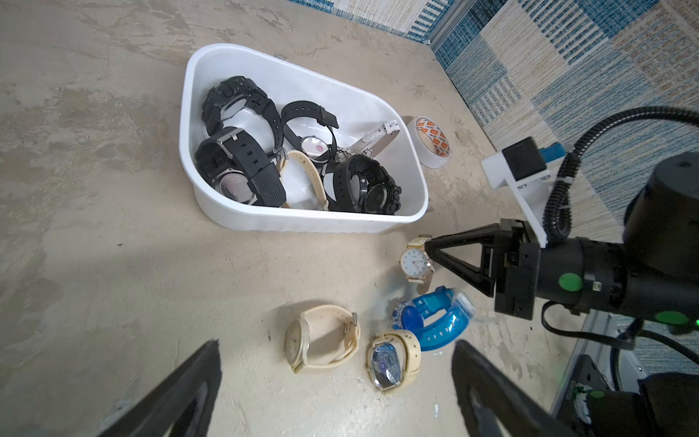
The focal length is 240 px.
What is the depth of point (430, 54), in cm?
65.7
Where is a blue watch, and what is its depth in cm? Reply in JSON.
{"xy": [438, 334], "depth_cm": 20.8}
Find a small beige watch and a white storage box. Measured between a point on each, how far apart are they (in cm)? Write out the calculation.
Small beige watch: at (416, 263), depth ≈ 27.9 cm
White storage box: at (287, 82), depth ≈ 26.6 cm
Difference in the image plane ≈ 23.5 cm
Depth difference = 27.9 − 26.6 = 1.3 cm
Distance = √(difference in the image plane² + depth difference²) = √(23.5² + 1.3²) = 23.5 cm
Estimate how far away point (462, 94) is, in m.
0.667
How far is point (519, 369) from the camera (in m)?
0.322
